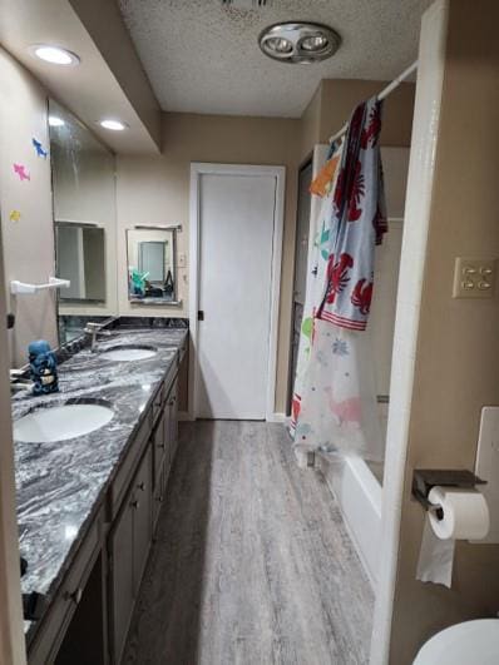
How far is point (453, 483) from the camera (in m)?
1.212
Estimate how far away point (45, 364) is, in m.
1.739
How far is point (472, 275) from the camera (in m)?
1.149
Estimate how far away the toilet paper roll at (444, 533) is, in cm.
116.7
